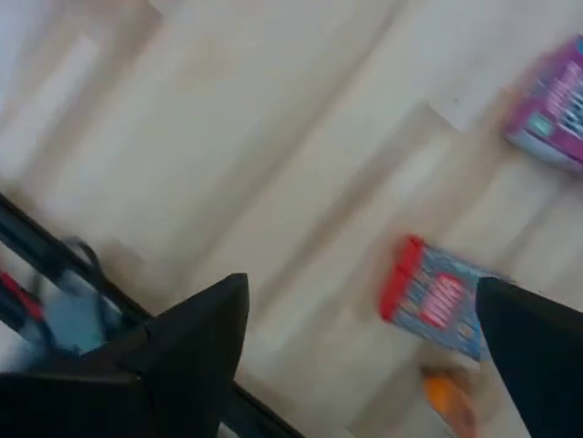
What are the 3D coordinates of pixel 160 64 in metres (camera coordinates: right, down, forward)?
(-0.104, -0.124, 0.328)

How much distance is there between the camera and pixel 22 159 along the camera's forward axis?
351 millimetres

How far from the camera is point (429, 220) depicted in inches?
12.28

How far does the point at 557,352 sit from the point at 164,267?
31.7 centimetres

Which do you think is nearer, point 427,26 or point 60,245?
point 427,26

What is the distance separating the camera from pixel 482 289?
0.10 meters

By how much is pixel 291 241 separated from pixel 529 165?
7.88 inches

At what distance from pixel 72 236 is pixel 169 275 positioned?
8.9 centimetres

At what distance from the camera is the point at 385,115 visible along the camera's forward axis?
309 millimetres

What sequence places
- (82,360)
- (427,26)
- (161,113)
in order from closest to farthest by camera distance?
(82,360) < (427,26) < (161,113)

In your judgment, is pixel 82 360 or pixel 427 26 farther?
pixel 427 26

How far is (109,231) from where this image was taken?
348 mm

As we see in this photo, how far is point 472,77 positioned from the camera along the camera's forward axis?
11.68 inches

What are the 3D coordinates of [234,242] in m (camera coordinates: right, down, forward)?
(-0.047, 0.020, 0.335)

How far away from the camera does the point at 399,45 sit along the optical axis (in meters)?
0.30

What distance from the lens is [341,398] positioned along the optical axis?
1.103 feet

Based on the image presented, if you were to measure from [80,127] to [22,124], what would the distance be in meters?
0.05

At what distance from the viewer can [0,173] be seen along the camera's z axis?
355 millimetres

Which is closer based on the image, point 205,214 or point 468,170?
point 468,170

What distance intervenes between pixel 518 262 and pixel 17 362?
424 millimetres

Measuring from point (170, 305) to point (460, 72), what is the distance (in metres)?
0.30

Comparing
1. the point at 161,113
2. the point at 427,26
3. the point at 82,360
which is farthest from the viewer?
the point at 161,113

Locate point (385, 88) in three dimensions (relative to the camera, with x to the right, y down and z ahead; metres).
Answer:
(0.075, -0.102, 0.307)
